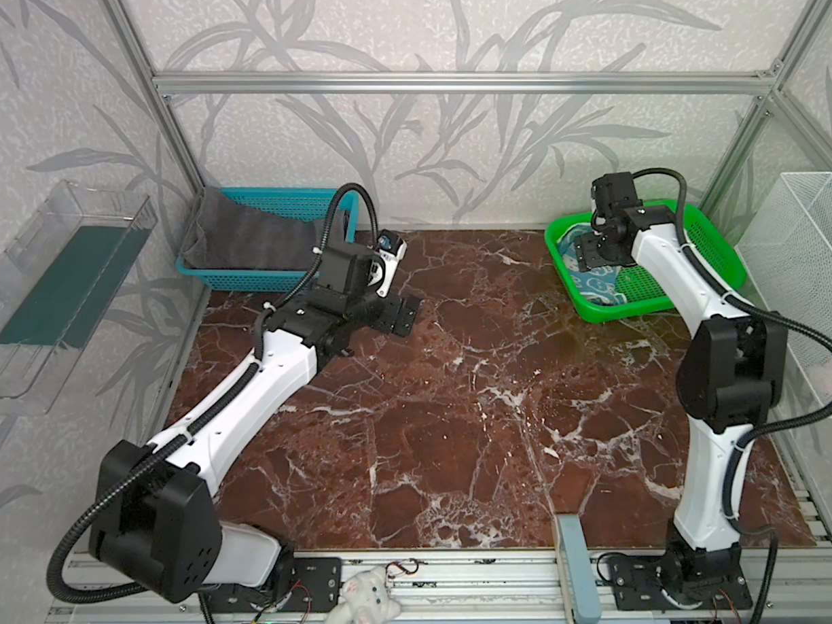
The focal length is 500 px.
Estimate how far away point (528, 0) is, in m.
0.877
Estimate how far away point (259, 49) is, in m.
0.937
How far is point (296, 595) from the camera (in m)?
0.735
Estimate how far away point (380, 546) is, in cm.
79.2
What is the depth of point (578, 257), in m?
0.927
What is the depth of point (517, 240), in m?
1.225
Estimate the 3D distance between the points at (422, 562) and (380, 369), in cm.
34.5
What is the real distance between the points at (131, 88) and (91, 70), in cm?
9.9
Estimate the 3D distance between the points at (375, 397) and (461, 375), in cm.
17.3
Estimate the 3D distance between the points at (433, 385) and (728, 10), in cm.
86.7
